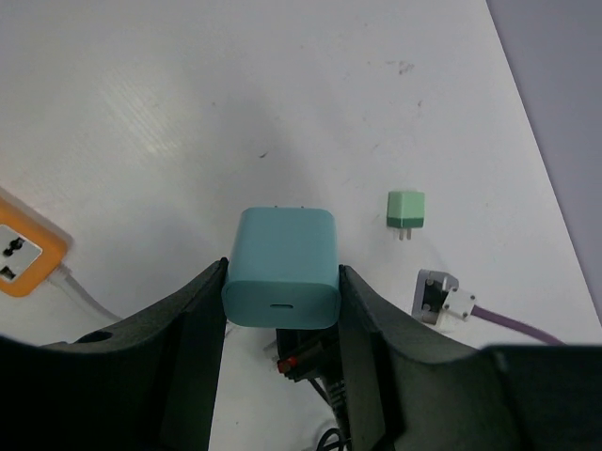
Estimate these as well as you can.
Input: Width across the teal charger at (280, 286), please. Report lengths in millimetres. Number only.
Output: 38
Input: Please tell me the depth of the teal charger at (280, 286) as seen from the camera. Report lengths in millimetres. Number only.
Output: 123
